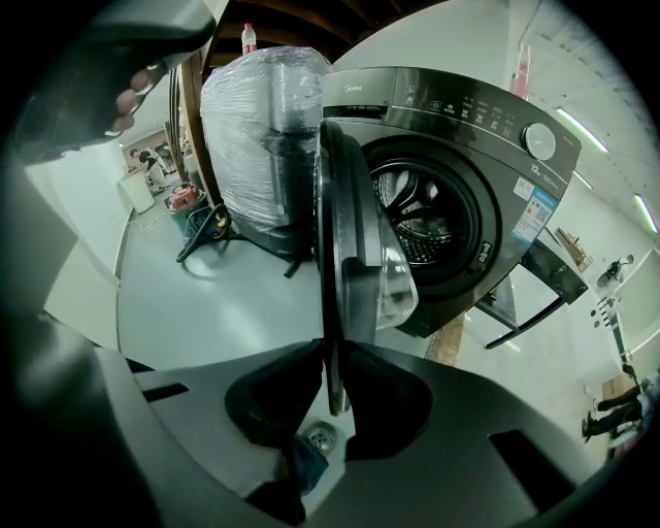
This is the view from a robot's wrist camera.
Operator: Guess how far the spot at (x=451, y=293) is from the lens. Give it in m. Tell me briefly.
Robot: Looks like 0.403 metres.
Operator: Which object, the spot at (x=244, y=164) or the spot at (x=220, y=221), has more distance to the camera? Tell me briefly.
Robot: The spot at (x=220, y=221), I'd say.
Operator: what is distance of the spot at (x=429, y=164) to the camera
Give it in m. Answer in a sentence.
Robot: The spot at (x=429, y=164) sits about 0.258 metres away.
Operator: Let me check the distance from the spot at (x=459, y=257) to the spot at (x=192, y=234). Give it in m. Tell me briefly.
Robot: Looks like 1.532 metres.
Operator: Compute the depth of the spot at (x=192, y=234) in camera coordinates. Give it in m. Tell me briefly.
Robot: Approximately 0.935 metres.
Operator: For this image, is the camera closer to the spot at (x=425, y=339) or not, when compared with the spot at (x=459, y=257)?
Robot: No
Operator: If I drew a straight line from the spot at (x=425, y=339) to the spot at (x=429, y=164), how long would it be? Give it in m. Answer in a sentence.
Robot: That's roughly 0.734 metres.
